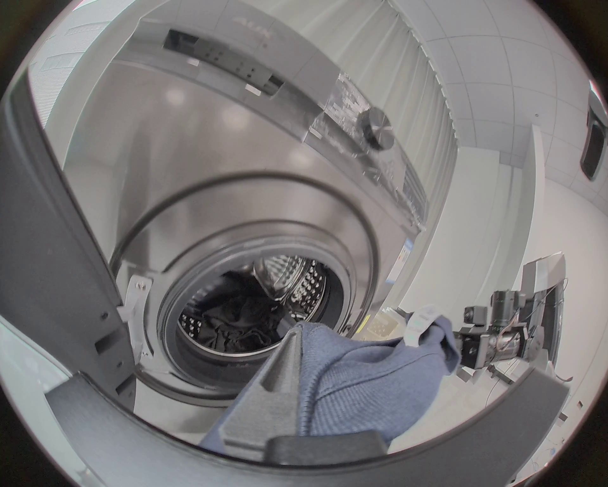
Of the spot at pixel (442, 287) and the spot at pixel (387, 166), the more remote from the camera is the spot at pixel (442, 287).
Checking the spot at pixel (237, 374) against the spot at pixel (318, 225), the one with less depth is the spot at pixel (318, 225).
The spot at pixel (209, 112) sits 3.9 inches from the camera.
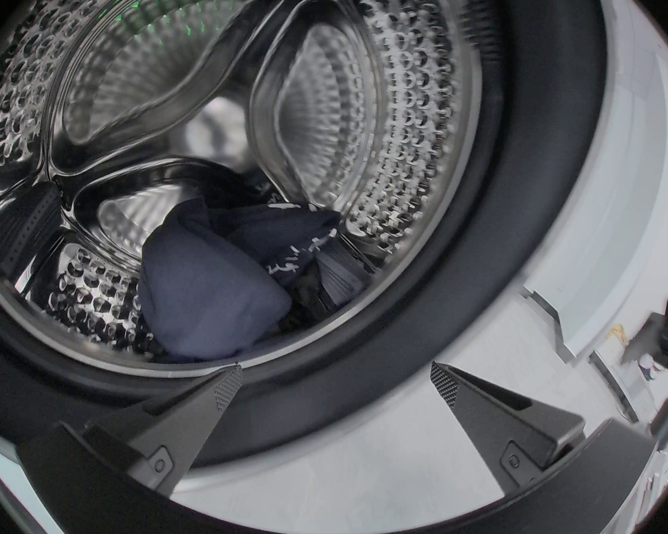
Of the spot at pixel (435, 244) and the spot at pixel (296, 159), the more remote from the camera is the spot at pixel (296, 159).
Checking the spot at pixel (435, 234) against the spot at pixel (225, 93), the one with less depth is the spot at pixel (435, 234).
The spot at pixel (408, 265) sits 6.1 inches from the camera.
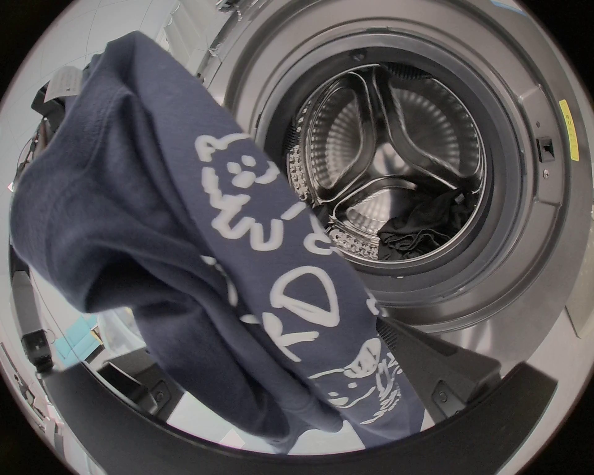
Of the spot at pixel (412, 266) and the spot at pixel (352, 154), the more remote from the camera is the spot at pixel (352, 154).
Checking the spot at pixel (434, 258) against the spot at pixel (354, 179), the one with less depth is the spot at pixel (434, 258).
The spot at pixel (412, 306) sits 7.2 inches from the camera.
